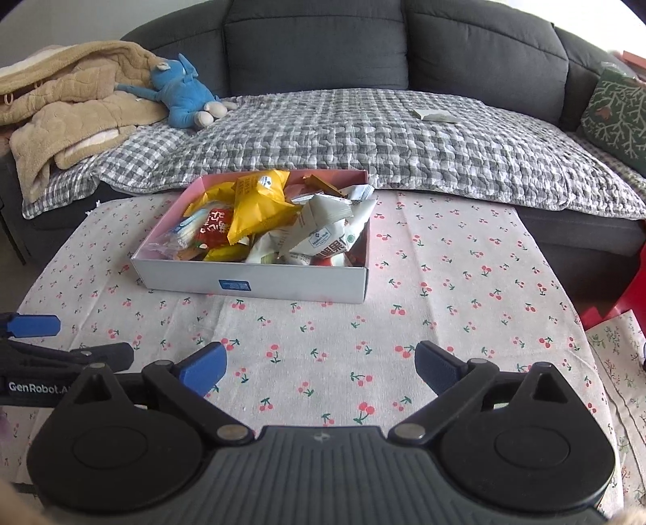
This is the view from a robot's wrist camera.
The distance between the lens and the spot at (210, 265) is 10.7 inches.
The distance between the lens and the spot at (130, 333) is 10.8 inches.
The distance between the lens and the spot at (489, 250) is 13.1 inches.
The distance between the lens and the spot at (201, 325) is 10.8 inches.
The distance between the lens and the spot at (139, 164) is 20.1 inches.
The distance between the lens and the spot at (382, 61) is 28.3 inches.
